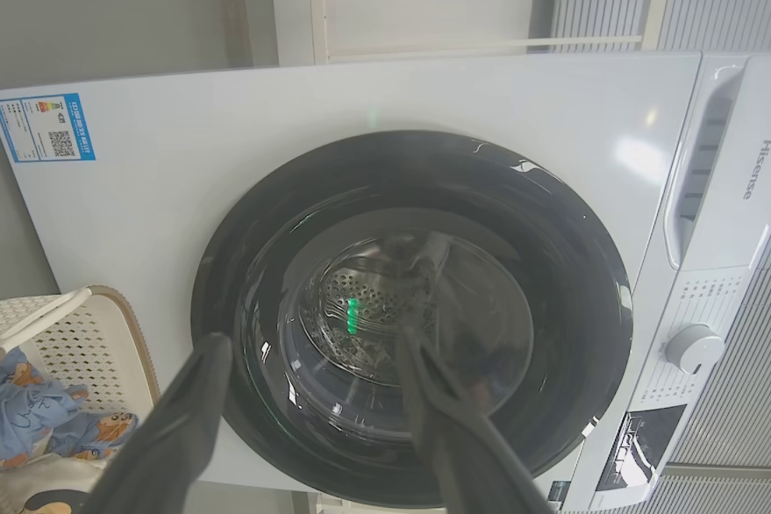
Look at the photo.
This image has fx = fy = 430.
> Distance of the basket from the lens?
53.8 centimetres
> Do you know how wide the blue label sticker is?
6.7 centimetres
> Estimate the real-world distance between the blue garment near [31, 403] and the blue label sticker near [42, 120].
29.8 centimetres
